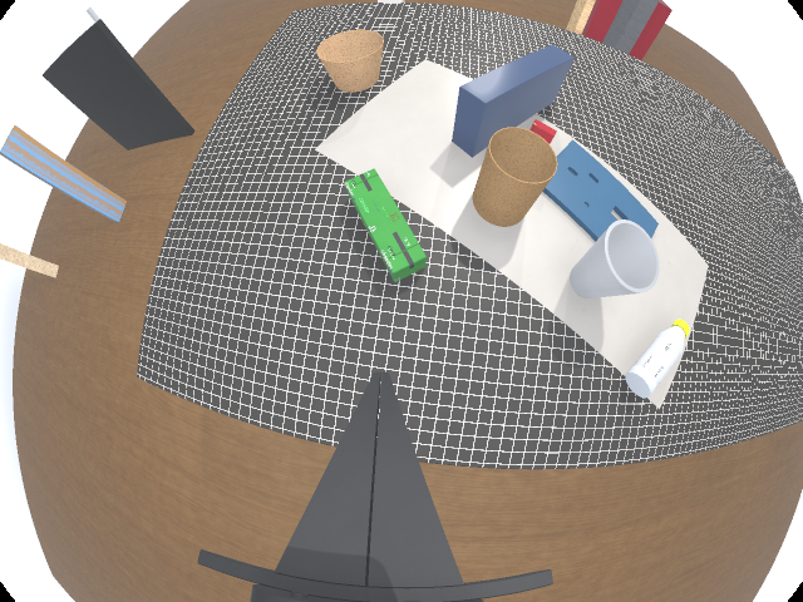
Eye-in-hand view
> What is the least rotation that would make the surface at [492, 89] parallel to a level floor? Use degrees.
1
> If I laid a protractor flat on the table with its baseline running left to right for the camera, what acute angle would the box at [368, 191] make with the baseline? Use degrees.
63
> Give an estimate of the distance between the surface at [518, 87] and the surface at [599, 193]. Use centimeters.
19.2
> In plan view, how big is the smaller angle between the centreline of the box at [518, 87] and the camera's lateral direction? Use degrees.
42
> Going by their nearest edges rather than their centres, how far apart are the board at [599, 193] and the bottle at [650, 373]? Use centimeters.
9.2
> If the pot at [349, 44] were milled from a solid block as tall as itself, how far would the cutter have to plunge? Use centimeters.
7.3
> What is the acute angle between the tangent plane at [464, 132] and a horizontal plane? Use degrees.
90
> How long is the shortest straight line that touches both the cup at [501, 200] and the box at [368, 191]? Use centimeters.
9.5
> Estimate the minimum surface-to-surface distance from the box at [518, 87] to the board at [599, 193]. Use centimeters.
7.6
